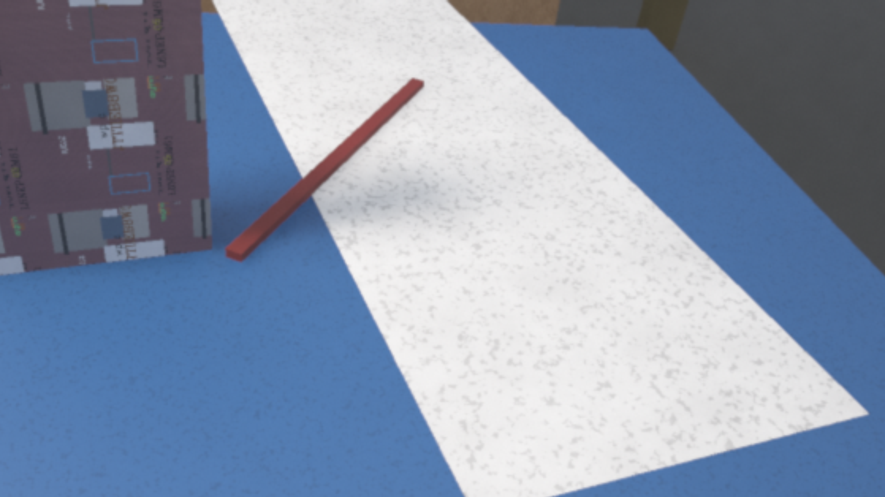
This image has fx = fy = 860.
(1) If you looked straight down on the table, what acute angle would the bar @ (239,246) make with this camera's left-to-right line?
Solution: 68 deg.
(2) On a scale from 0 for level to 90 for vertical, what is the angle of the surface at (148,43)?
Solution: 90 deg.
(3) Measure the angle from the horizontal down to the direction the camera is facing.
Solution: 35 deg.
